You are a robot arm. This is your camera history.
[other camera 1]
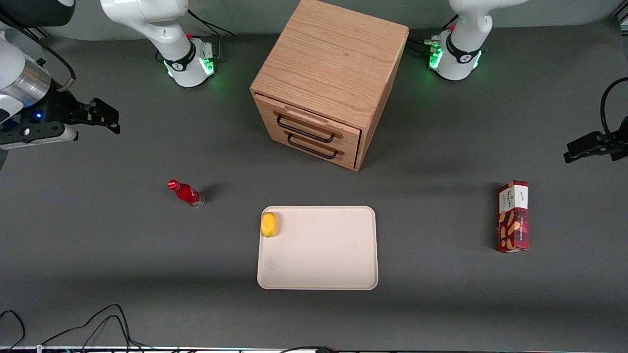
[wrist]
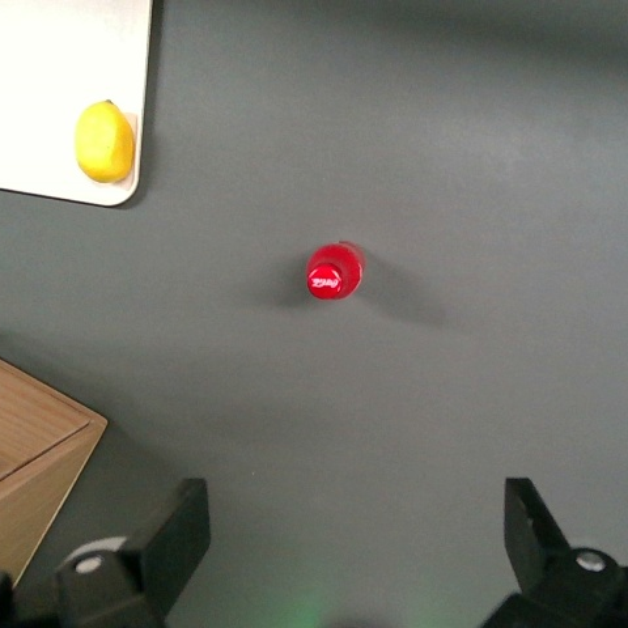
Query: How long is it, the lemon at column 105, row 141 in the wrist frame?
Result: In the real world, the longest dimension of the lemon at column 105, row 141 in the wrist frame is about 0.081 m.
